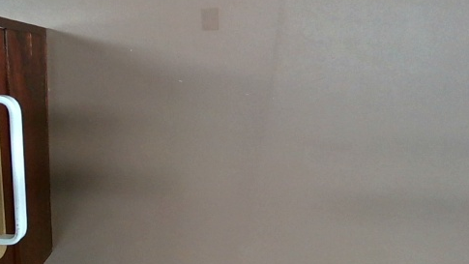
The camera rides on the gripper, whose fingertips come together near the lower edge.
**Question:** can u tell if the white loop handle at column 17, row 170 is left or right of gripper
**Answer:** left

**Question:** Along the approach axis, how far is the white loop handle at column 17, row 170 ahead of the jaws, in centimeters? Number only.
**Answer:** 25.1

